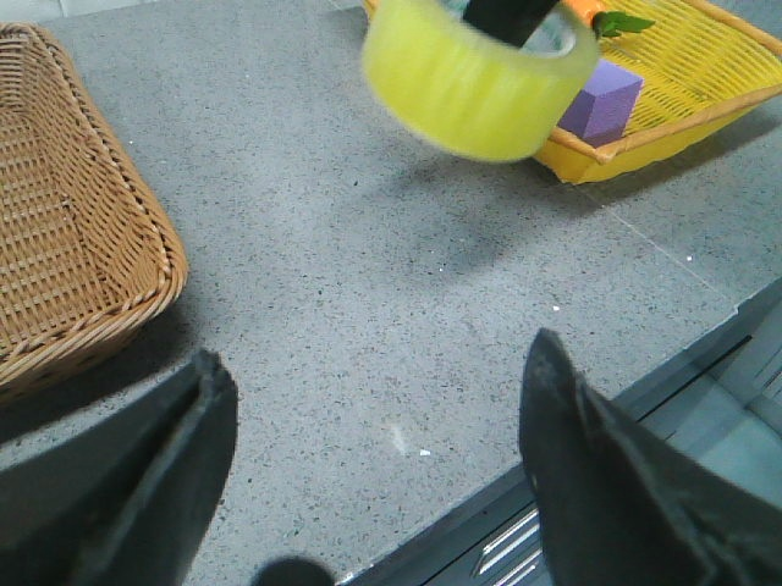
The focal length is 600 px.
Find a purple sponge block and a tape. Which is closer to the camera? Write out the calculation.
Purple sponge block: at (599, 112), depth: about 45.1 cm
Tape: at (486, 100), depth: about 26.3 cm
Comparison: 26.3 < 45.1
Closer: tape
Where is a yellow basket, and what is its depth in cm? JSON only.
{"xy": [710, 67], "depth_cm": 57.6}
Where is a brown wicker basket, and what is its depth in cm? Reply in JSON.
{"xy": [93, 263], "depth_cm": 37.9}
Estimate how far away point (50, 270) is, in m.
0.369
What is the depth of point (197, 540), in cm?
9.6
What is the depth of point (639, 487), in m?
0.077
